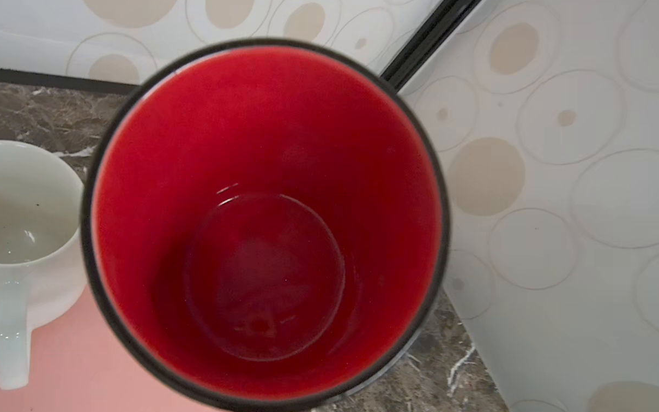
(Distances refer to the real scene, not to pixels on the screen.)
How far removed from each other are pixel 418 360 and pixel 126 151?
1.408 ft

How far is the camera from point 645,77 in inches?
18.84

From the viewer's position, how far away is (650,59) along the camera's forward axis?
475mm

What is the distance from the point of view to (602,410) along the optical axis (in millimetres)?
503

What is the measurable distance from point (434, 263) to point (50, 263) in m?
0.195

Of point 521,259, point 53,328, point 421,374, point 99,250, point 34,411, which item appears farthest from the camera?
point 521,259

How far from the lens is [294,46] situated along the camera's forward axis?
0.099 metres

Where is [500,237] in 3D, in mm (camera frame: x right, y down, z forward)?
(236, 46, 578)

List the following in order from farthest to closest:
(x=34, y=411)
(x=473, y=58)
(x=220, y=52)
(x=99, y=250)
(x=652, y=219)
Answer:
(x=473, y=58) → (x=652, y=219) → (x=34, y=411) → (x=220, y=52) → (x=99, y=250)

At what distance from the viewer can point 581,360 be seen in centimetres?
51.6

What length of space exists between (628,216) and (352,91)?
0.504 m

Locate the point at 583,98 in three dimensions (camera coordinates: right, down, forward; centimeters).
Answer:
(29.1, -11.4, 51.3)

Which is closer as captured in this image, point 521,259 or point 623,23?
point 623,23

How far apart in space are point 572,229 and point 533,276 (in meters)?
0.073

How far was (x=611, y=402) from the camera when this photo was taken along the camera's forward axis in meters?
0.498

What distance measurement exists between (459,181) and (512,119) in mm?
101

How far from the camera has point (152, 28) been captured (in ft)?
1.291

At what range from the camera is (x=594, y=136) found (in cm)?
50.7

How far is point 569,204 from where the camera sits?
52.3cm

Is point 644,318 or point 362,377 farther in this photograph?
point 644,318

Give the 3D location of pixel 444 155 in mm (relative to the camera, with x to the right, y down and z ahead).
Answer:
(172, -70, 629)

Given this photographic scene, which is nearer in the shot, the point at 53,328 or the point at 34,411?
the point at 34,411

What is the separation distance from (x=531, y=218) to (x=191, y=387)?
56.7cm
